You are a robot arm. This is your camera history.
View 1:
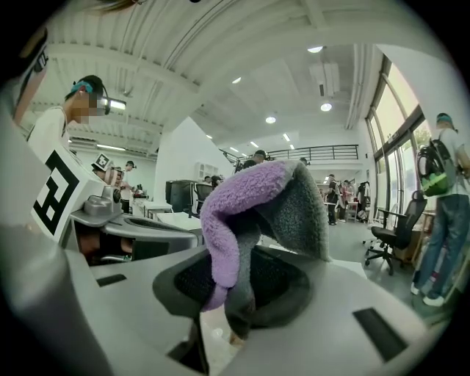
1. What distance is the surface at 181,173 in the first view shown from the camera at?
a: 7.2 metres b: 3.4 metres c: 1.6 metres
b
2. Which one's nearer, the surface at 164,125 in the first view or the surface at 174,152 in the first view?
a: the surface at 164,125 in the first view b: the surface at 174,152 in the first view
a
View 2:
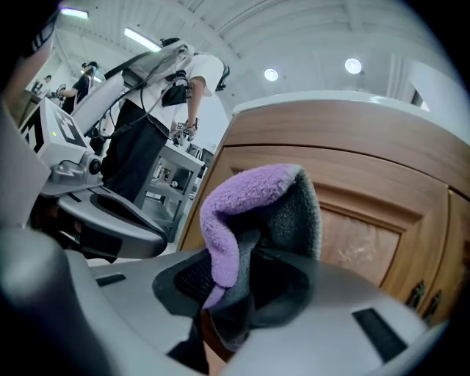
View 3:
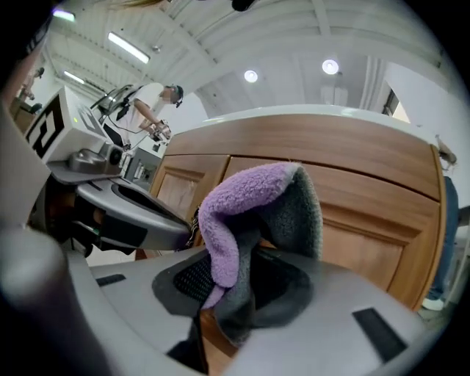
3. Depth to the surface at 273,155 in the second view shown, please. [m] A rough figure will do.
0.1 metres
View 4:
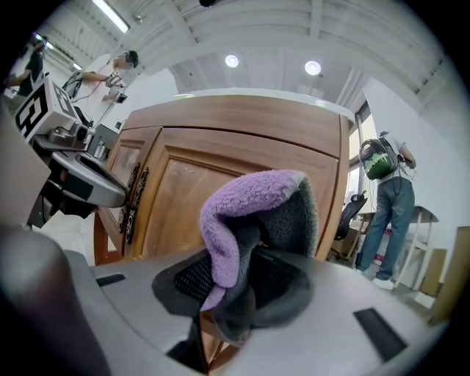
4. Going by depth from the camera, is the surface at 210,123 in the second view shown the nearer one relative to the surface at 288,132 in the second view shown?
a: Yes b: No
b
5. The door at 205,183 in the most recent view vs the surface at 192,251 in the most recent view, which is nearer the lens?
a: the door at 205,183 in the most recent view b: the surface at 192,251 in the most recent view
b
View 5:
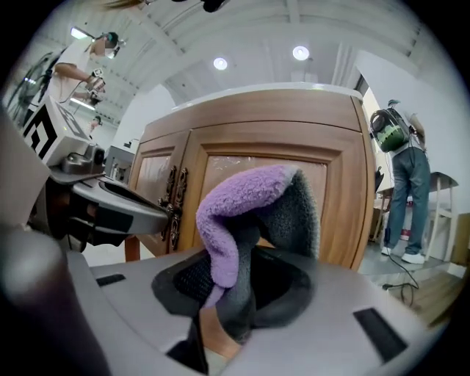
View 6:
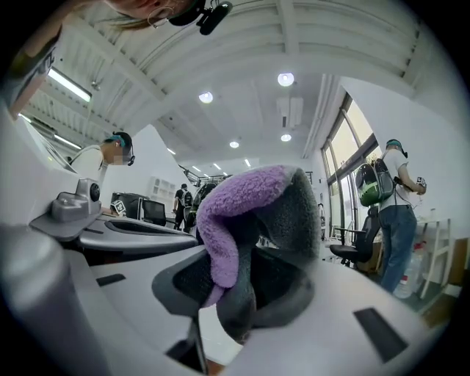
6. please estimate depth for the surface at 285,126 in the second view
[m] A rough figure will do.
0.1 metres
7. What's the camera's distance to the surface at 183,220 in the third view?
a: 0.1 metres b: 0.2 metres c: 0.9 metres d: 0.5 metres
a
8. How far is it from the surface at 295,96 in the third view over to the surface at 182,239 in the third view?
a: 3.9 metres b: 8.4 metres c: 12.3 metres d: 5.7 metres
d
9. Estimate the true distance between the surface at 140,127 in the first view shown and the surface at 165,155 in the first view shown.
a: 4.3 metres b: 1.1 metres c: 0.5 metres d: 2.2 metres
b
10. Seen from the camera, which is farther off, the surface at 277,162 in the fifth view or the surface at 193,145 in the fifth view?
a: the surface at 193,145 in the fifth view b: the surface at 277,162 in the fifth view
a
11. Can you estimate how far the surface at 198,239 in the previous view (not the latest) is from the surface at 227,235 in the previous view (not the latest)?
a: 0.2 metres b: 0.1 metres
b
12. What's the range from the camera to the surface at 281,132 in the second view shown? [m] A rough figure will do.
0.1 metres
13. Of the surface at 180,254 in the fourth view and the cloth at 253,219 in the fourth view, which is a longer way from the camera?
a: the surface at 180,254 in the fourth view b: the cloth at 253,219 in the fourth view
b
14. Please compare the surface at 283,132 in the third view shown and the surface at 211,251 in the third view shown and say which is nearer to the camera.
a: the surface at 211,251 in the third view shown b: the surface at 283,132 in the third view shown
a
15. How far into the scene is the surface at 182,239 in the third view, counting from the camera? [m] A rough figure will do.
0.1 metres
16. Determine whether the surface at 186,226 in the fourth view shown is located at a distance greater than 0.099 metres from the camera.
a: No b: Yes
b
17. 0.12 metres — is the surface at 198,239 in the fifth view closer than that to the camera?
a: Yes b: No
b
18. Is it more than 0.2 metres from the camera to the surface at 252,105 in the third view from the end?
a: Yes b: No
b
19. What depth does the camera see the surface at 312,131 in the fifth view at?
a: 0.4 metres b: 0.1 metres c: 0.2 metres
b
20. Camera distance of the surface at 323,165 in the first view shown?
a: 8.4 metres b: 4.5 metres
b
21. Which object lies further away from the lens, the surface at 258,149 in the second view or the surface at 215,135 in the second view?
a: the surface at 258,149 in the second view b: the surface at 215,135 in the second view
b
